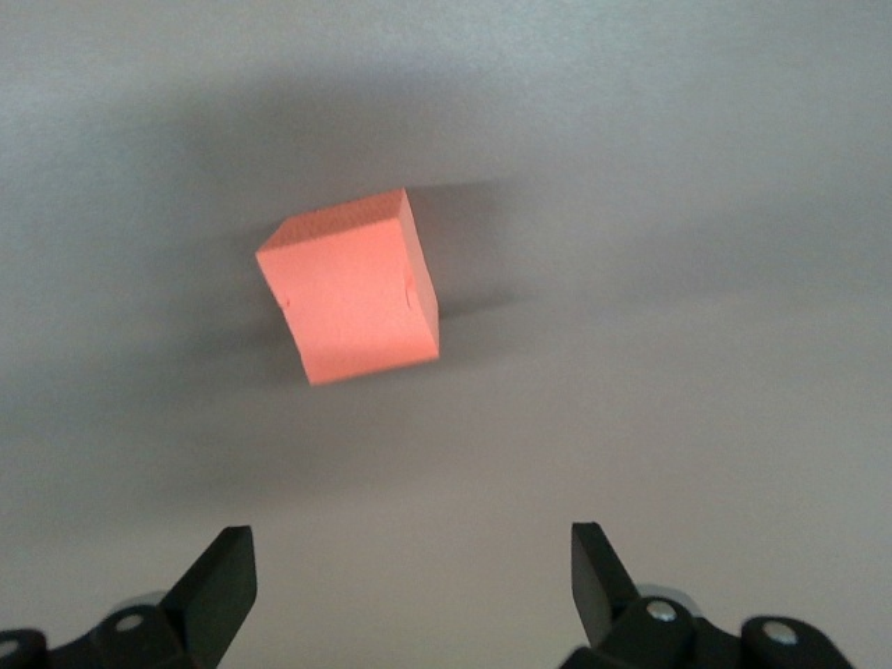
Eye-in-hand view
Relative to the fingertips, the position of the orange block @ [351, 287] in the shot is higher.
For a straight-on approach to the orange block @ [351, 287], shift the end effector 29 millimeters left and 72 millimeters up.
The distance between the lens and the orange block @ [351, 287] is 226 millimeters.
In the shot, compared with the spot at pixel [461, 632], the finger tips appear higher.
